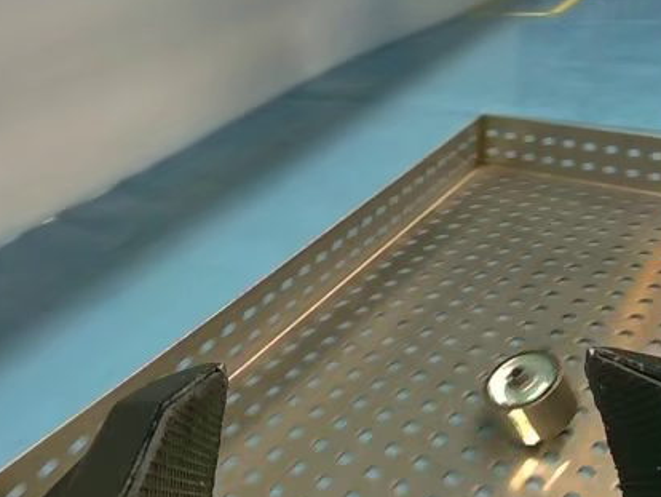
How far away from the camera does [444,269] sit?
14.77 inches

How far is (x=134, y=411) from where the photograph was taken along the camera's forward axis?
83mm

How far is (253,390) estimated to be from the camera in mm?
311

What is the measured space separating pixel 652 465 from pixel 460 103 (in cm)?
56.6

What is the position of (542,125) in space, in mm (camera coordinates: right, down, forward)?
(154, -89, 461)

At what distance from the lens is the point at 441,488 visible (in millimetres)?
244

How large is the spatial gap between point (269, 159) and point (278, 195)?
0.073 metres

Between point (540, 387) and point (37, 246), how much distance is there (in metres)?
0.391

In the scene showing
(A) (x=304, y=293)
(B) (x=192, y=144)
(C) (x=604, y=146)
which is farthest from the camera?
(B) (x=192, y=144)

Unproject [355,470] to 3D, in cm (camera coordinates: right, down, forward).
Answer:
(1.0, 9.5, 26.0)

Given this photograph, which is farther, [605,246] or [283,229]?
[283,229]

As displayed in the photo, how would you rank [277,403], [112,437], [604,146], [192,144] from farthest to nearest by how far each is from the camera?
1. [192,144]
2. [604,146]
3. [277,403]
4. [112,437]

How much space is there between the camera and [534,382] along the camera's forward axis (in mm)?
259

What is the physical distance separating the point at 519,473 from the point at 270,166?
369 millimetres

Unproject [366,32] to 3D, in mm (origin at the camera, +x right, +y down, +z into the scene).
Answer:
(49, -297, 886)

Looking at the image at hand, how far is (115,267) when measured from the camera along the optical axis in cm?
44.2

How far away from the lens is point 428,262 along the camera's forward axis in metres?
0.385

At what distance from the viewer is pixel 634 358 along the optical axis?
0.093 m

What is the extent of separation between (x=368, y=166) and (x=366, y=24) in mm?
429

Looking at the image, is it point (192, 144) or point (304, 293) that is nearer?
point (304, 293)

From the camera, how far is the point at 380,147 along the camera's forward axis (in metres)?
0.557

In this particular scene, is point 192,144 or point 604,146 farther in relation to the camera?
point 192,144

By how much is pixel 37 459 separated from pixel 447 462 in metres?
0.177
